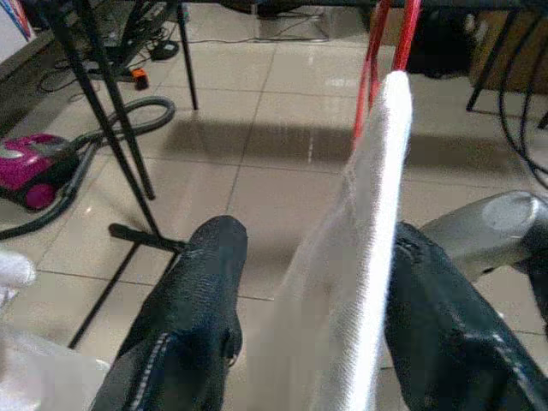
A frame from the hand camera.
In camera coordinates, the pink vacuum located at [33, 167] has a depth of 1158 millimetres.
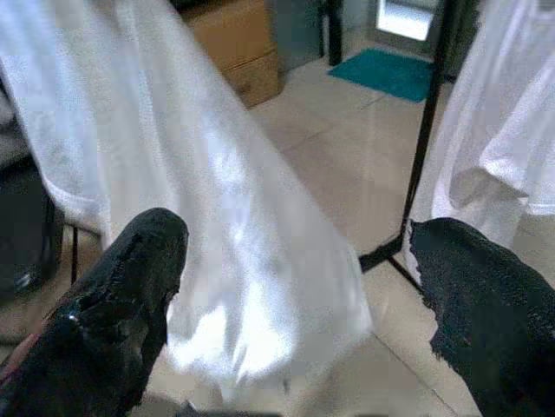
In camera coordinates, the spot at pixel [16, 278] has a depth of 686 millimetres.
